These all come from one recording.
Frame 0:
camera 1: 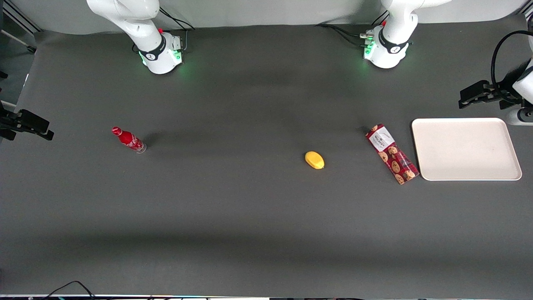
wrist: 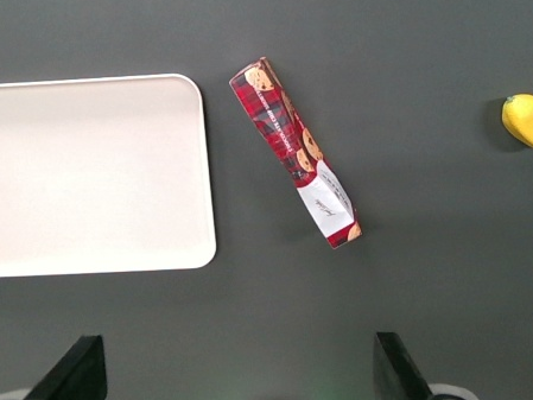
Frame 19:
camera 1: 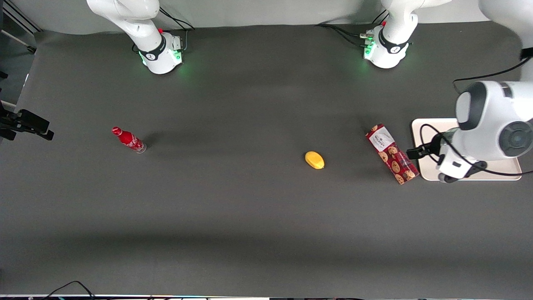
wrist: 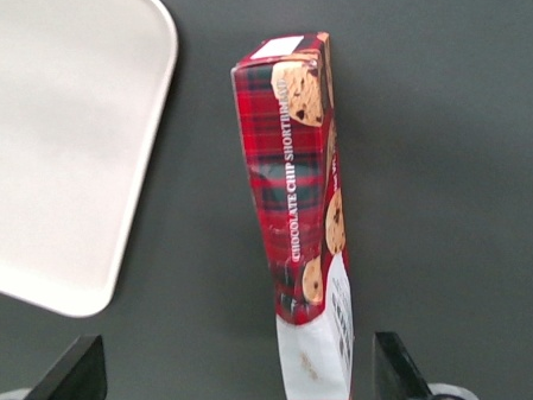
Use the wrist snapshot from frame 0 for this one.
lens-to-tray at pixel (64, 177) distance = 23.3in
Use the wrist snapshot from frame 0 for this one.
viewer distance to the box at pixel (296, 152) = 19.8in
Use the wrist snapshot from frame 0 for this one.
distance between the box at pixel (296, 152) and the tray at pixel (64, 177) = 12.1in
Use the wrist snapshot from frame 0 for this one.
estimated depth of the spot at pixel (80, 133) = 22.6in
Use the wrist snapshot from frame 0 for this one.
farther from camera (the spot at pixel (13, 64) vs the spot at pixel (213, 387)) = the spot at pixel (213, 387)
